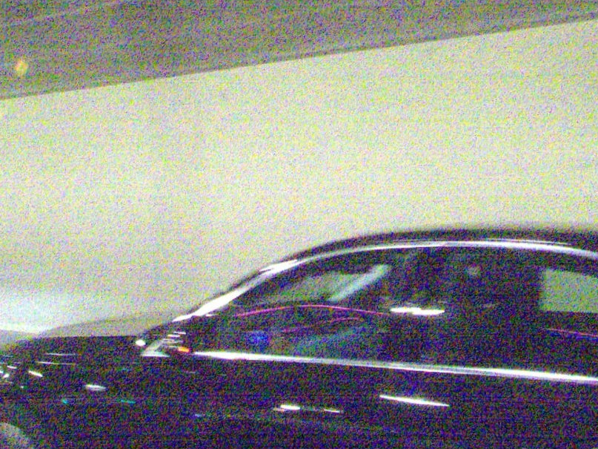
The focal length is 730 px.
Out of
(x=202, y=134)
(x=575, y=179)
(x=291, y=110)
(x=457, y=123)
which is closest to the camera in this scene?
(x=575, y=179)

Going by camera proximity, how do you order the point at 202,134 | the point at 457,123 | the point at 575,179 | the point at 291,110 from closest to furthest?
the point at 575,179 → the point at 457,123 → the point at 291,110 → the point at 202,134

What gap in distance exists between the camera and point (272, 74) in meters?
7.53

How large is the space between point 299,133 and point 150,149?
204cm

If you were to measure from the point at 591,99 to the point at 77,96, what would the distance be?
5.96 meters

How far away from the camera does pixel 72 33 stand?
28.2 feet

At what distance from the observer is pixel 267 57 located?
24.5 feet

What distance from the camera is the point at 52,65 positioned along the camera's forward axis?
8975 mm

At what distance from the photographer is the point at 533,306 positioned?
251cm

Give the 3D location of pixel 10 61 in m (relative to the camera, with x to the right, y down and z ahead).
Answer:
(-3.73, -2.02, 9.30)

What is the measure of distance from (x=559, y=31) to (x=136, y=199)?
16.7 ft

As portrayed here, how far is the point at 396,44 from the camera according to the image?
6736mm

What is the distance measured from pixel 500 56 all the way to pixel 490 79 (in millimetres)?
212

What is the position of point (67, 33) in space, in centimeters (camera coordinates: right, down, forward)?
(-277, -220, 862)

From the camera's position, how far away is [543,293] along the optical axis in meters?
2.50

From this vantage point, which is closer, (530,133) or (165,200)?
(530,133)

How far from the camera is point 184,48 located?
7.93 m

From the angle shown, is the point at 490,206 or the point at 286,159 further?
the point at 286,159

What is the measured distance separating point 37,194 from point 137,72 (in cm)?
245

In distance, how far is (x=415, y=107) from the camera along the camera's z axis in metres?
6.84

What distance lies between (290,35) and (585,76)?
2798 mm

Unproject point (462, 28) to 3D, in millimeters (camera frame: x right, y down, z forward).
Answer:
(1437, -1658, 6415)

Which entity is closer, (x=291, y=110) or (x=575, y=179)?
(x=575, y=179)
